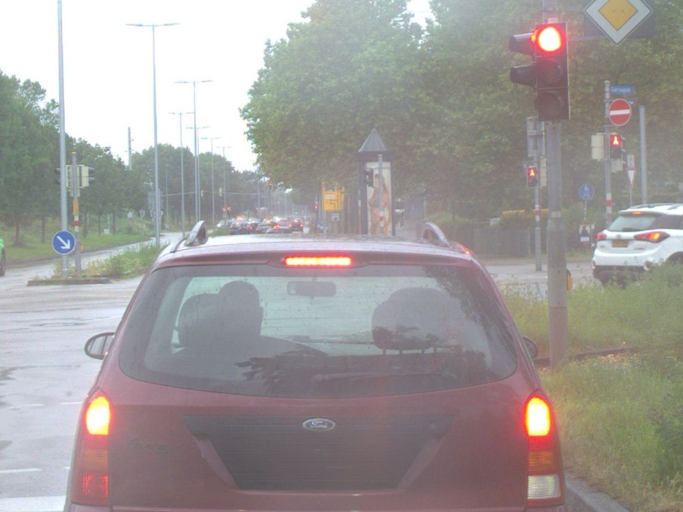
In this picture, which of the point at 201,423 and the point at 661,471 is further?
the point at 661,471

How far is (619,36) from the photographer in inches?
656

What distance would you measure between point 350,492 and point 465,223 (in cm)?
88

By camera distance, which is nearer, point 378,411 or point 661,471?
point 378,411

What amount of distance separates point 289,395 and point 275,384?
6 centimetres

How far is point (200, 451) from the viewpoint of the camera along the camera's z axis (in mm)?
6092

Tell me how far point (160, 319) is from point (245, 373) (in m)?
0.31

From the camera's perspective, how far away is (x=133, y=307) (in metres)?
6.23

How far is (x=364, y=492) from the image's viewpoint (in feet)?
20.0

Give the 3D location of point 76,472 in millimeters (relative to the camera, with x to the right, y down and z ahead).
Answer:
(-814, 661, 6151)

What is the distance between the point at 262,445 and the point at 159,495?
35 centimetres

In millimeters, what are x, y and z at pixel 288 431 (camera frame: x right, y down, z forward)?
(-161, 530, 6097)

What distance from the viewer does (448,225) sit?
6.19m

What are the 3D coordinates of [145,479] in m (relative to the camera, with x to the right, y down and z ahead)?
(-0.59, 0.67, 6.09)

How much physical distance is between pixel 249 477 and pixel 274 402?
10.7 inches

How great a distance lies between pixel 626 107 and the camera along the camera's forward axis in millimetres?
44851

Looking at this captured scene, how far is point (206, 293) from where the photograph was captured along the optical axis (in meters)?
6.18

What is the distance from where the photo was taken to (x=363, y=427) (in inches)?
240

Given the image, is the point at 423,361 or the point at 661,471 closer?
the point at 423,361

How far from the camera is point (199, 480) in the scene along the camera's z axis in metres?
6.03

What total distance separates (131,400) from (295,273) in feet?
2.08
